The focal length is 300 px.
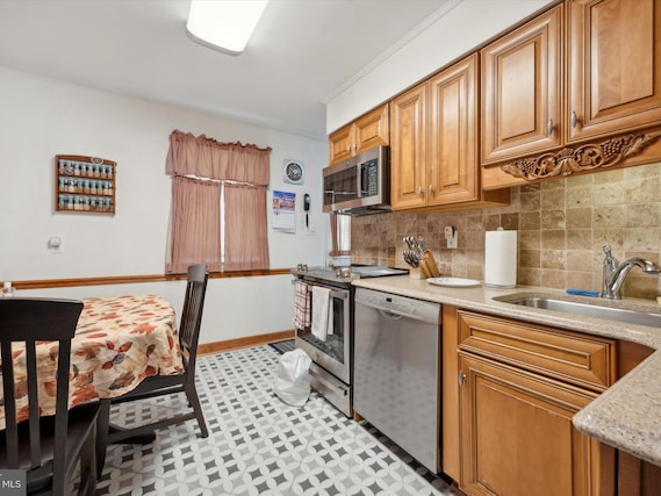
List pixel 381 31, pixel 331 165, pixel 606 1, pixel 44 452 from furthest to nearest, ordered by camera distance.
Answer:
pixel 331 165
pixel 381 31
pixel 606 1
pixel 44 452

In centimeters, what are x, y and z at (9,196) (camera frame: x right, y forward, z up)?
(-244, 216, 39)

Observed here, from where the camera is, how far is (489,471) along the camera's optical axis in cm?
124

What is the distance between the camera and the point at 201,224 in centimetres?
290

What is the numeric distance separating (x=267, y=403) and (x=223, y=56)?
2.47m

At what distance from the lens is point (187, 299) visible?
1.89 m

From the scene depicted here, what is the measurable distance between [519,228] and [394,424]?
50.5 inches

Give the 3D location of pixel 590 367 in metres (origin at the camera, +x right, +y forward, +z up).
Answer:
(0.81, 0.98, -0.38)

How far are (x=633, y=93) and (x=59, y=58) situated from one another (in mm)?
3284

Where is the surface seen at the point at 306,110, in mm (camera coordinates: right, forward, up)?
(-252, 2963, 1363)

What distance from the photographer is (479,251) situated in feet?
6.24

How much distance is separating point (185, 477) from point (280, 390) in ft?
2.61

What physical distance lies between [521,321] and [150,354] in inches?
59.9

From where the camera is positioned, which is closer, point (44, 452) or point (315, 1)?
point (44, 452)

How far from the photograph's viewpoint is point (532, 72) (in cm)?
139

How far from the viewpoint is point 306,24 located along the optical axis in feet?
5.91

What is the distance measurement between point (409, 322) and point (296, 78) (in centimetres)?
204

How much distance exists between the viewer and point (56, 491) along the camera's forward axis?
831 mm

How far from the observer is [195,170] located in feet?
9.39

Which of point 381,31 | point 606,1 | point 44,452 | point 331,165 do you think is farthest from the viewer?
point 331,165

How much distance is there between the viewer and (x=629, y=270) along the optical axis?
134 centimetres

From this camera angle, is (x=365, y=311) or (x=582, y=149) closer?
(x=582, y=149)

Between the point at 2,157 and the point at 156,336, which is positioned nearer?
the point at 156,336
